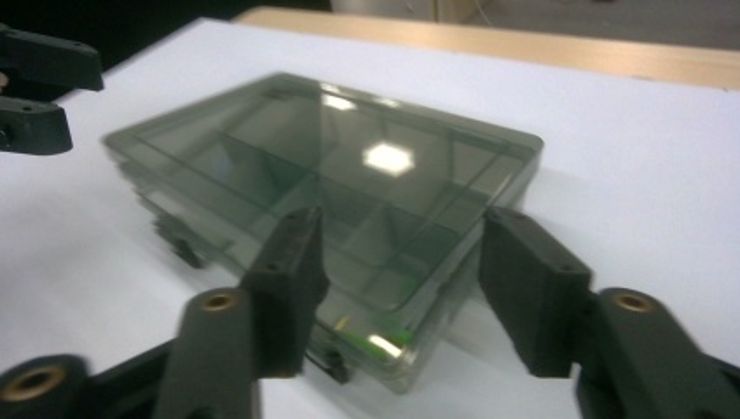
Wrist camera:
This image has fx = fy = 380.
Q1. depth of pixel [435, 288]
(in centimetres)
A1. Somewhere near 14.6 cm.

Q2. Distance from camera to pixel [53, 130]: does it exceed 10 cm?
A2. yes

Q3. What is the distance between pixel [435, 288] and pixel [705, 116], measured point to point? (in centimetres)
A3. Roughly 23.5 cm in a straight line.

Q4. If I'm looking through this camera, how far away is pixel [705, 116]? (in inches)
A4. Close to 9.6 in.

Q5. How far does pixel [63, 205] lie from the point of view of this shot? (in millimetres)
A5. 305 mm, roughly.

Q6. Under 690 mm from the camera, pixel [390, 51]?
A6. yes

